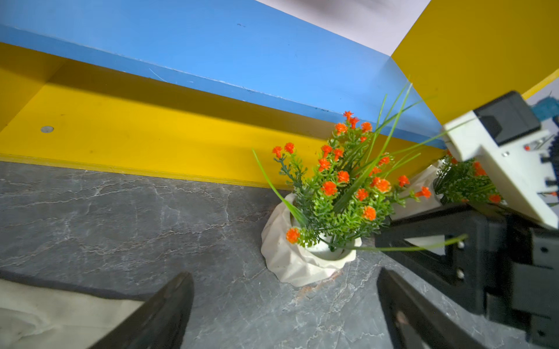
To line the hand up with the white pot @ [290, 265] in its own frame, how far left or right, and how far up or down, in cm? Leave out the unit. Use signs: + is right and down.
[0.9, 7.2]
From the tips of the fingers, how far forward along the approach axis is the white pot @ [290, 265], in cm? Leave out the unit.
6.8
